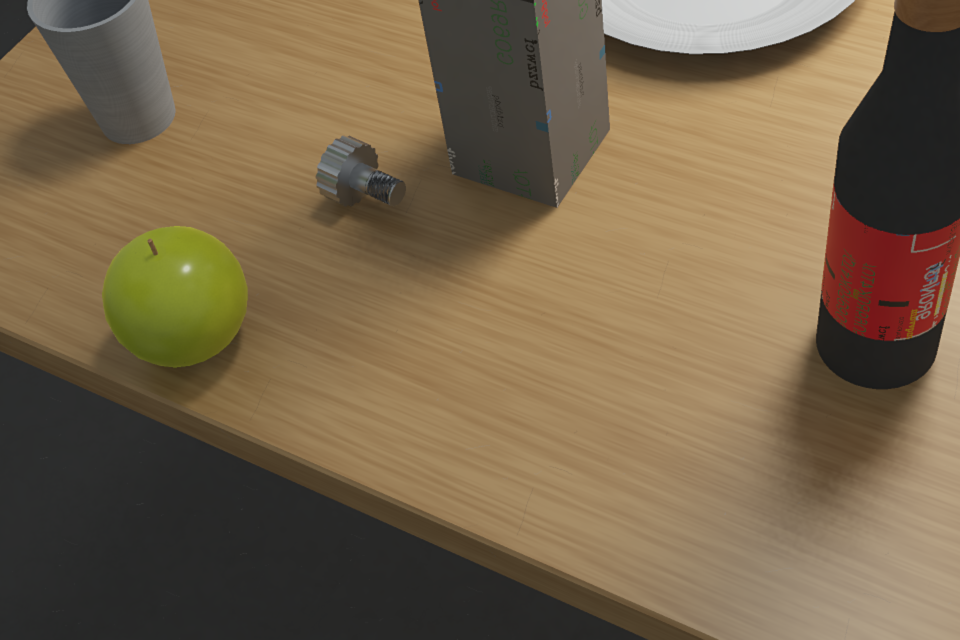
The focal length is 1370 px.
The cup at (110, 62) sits 31.4 in from the camera.
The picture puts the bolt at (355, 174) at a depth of 30.7 in.
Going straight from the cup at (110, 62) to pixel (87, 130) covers 3.4 in.
